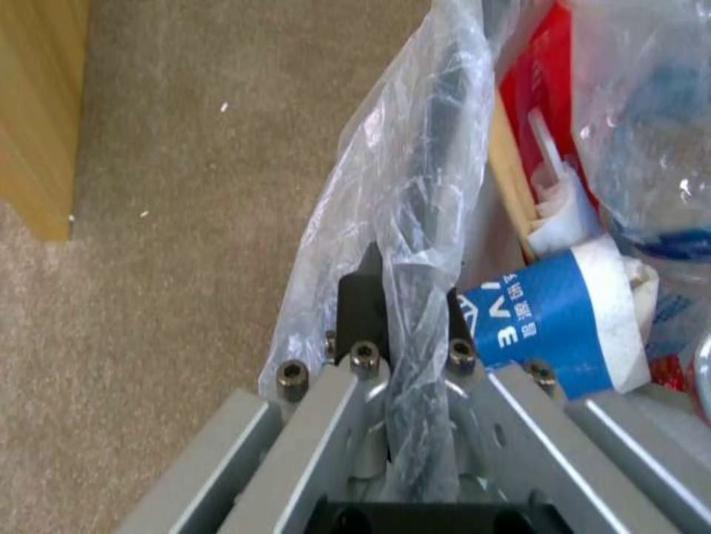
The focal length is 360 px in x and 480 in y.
The blue-white paper cup @ [547, 318] appears at a camera distance of 14 cm.
Measured from the camera, the spot at pixel [103, 48] is 47 cm away.
The distance between the camera and the spot at pixel [275, 49] comes out to 55 cm.
The distance separating the blue-white paper cup @ [547, 318] and the spot at pixel [233, 177] is roughly 41 cm.
The direct distance between the spot at pixel [256, 268] and the spot at pixel [366, 67] works out to 33 cm.
The distance from the spot at pixel [192, 348] to the spot at pixel [275, 49] is 36 cm.
The estimated distance from the spot at pixel [103, 48] to the spot at pixel [78, 478] is 39 cm.
